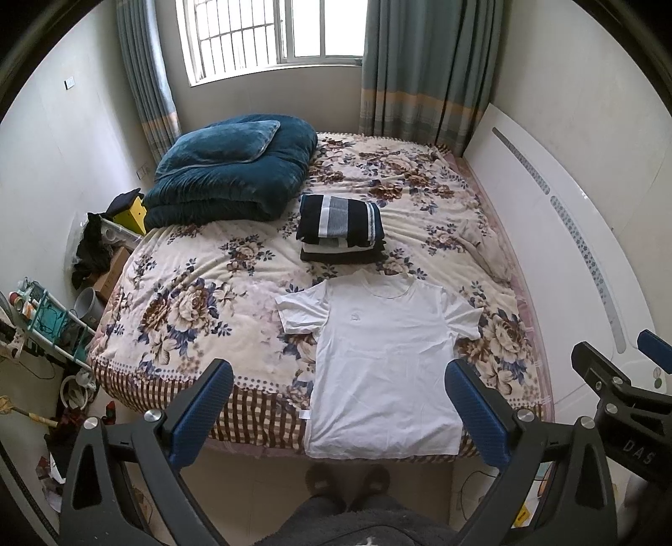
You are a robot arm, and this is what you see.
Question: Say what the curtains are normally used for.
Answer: covering a window

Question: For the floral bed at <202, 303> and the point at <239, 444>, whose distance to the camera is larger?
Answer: the floral bed at <202, 303>

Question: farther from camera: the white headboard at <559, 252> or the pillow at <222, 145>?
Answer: the pillow

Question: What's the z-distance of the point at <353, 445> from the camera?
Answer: around 58 centimetres

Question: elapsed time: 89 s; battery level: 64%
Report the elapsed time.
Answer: 89 s

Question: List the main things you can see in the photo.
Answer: bed, T-shirt, folded clothes, blanket, pillow, curtains, window, grippers

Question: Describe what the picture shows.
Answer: Two black grippers with blue pads are held in front of a bed in a bedroom, with clothing and bedding laid out on it.

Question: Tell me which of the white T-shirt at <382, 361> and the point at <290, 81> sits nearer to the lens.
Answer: the white T-shirt at <382, 361>

